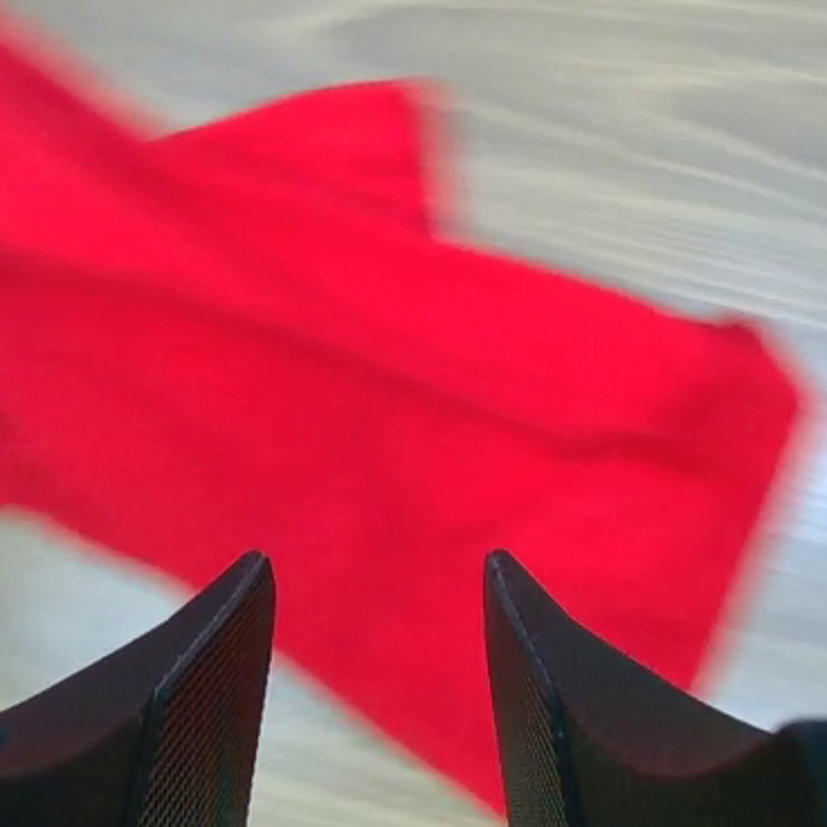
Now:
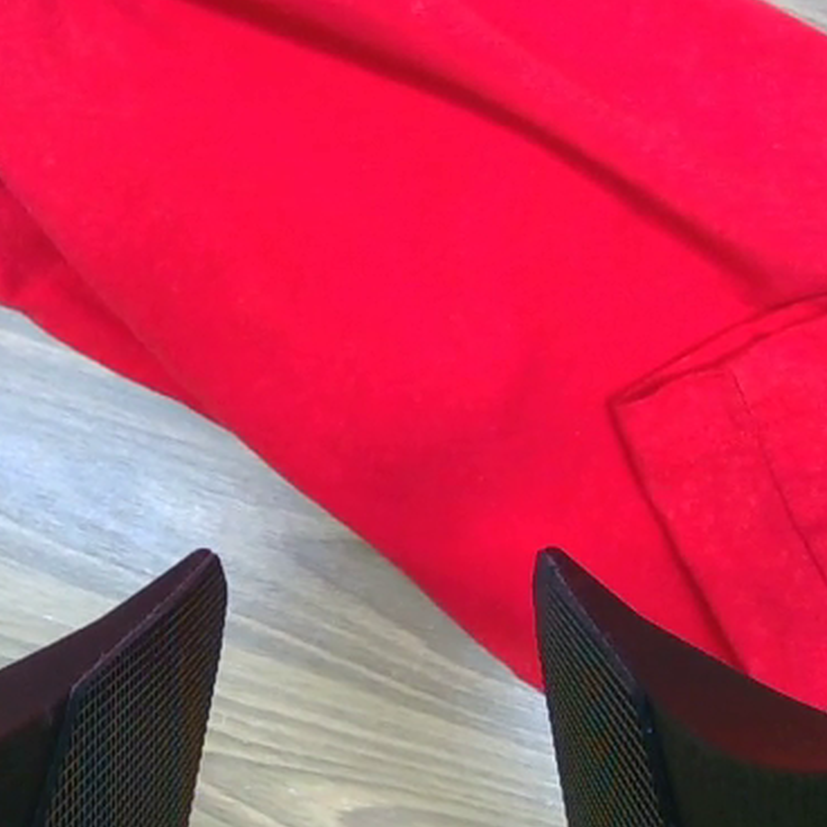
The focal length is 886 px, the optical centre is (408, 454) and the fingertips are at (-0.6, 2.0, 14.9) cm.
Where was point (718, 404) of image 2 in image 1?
[536, 534]
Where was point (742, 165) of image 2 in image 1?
[513, 366]
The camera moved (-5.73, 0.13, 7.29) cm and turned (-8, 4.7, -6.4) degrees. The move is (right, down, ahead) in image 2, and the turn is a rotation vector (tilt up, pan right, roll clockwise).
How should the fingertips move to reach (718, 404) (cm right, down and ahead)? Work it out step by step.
Match in image 1: (536, 534)
Lens distortion: small
With the camera's turn undone = (536, 534) rotated by (8, -4.7, 6.4) degrees = (460, 420)
Parallax in x = 460 − 718 = -258 px
Pixels from centre = 460 − 408 = 52 px
Depth = (focal length × move right − pixels from centre × move ahead) / parallax = (886 × (-5.73) − 52 × 7.29) / (-258) = (-5076.78 − 379.08) / (-258) = -5455.86 / (-258) = 21.1 cm
Right of the camera = (x − centre x) × depth / focal length = (718 − 408) × 21.1 / 886 = 7.4 cm
Down from the camera = (y − centre y) × depth / focal length = (404 − 454) × 21.1 / 886 = -1.2 cm
Offset = (right, down, depth) − fingertips = (7.4, -1.2, 21.1) − (-0.6, 2.0, 14.9) = (8.0, -3.2, 6.2) cm
Between the fingers? no
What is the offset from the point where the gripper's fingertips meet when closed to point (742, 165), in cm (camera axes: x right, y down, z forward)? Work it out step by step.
Match in image 1: (513, 366)
Lens distortion: small
With the camera's turn undone = (513, 366) rotated by (8, -4.7, 6.4) degrees = (458, 248)
Parallax in x = 458 − 742 = -284 px
Pixels from centre = 458 − 408 = 50 px
Depth = (focal length × move right − pixels from centre × move ahead) / parallax = (886 × (-5.73) − 50 × 7.29) / (-284) = (-5076.78 − 364.5) / (-284) = -5441.28 / (-284) = 19.2 cm
Right of the camera = (x − centre x) × depth / focal length = (742 − 408) × 19.2 / 886 = 7.2 cm
Down from the camera = (y − centre y) × depth / focal length = (165 − 454) × 19.2 / 886 = -6.3 cm
Offset = (right, down, depth) − fingertips = (7.2, -6.3, 19.2) − (-0.6, 2.0, 14.9) = (7.8, -8.3, 4.3) cm
Between the fingers? no
